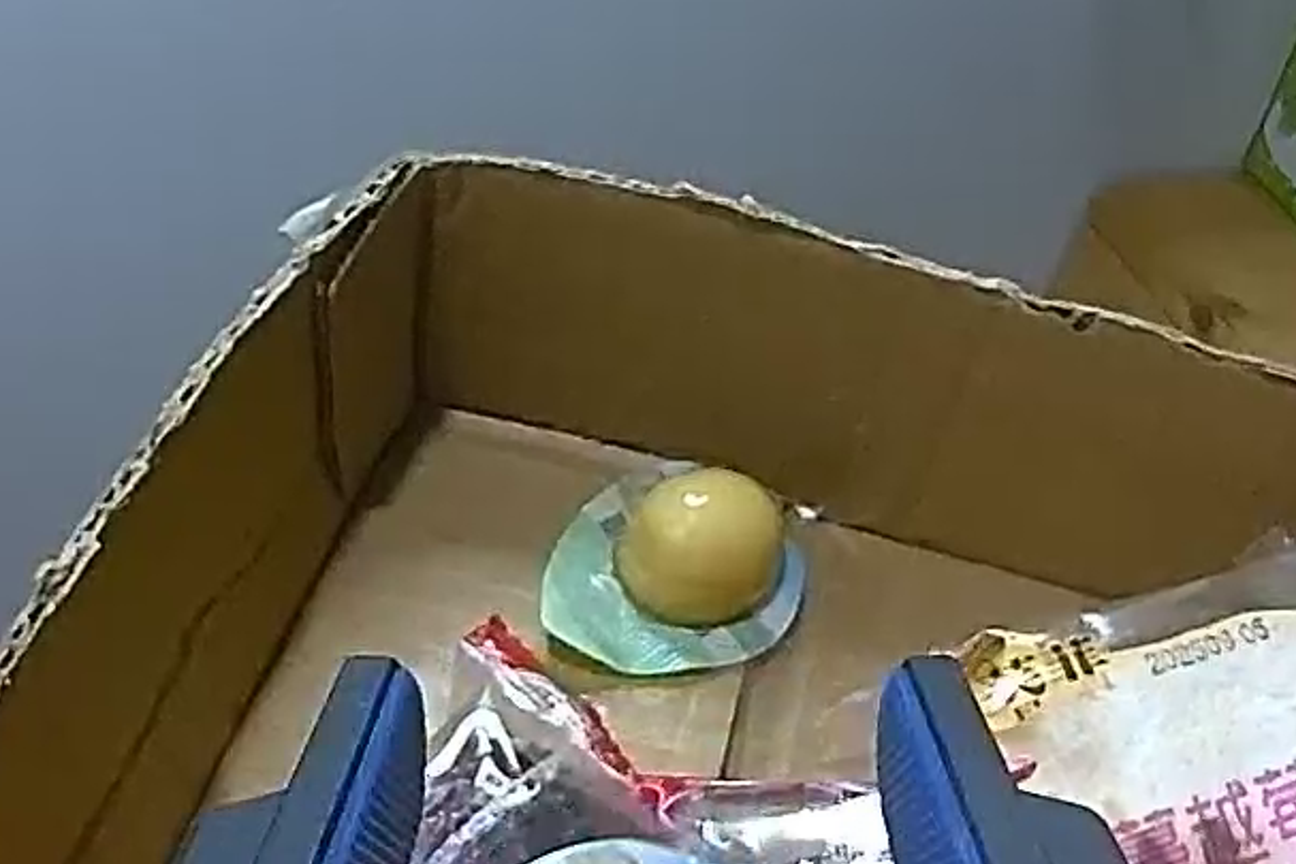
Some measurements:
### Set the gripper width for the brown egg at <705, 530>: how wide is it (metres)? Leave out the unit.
0.028

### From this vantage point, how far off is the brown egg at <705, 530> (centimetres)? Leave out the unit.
22.1

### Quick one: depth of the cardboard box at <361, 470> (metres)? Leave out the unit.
0.239

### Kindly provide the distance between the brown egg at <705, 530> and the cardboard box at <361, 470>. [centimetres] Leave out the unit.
6.6

